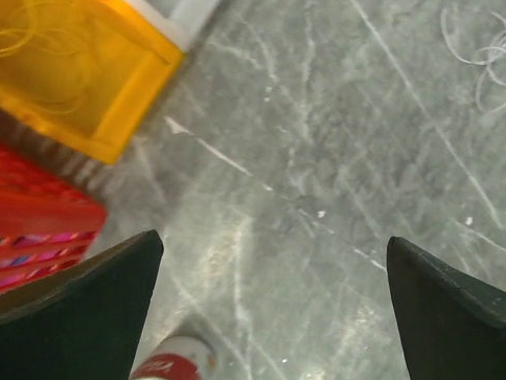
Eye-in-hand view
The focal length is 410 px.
<question>How much farther forward along the gripper's pointing direction is the yellow bin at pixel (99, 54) than the fingertips? A rough figure will do.</question>
<answer>27 cm.</answer>
<question>Looking at the image, is the yellow bin situated on the gripper's left or right?</question>
<answer>Left.</answer>
